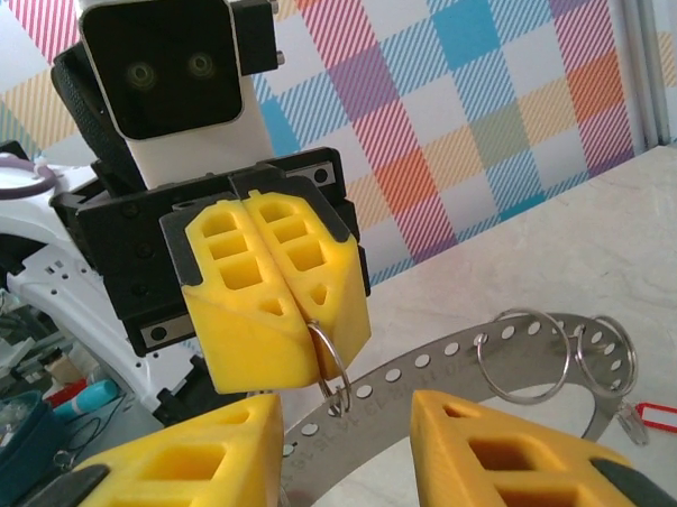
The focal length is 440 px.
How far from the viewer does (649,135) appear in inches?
29.52

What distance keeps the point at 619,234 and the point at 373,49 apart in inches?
16.99

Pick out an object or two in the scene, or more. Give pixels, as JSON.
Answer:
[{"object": "perforated metal strip", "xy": [432, 367]}, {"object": "keyring", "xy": [329, 367]}]

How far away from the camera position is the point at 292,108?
674 millimetres

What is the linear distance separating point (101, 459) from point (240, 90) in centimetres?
12.1

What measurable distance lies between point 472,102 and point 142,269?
26.33 inches

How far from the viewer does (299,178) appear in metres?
0.154

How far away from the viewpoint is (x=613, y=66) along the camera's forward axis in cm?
71.6

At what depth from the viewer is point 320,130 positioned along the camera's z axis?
0.692m

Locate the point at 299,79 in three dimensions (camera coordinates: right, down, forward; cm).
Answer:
(-5.9, -26.2, 65.9)

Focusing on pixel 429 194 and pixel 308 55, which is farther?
pixel 429 194

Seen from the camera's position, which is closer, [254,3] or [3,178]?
[254,3]

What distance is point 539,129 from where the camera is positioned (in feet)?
2.431

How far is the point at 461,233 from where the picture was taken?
79.8 centimetres

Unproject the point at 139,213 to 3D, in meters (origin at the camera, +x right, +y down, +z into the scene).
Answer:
(-0.068, -0.014, 0.150)

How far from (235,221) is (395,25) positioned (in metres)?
0.620

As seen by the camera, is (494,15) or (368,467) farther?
(494,15)

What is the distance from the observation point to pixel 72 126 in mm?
647
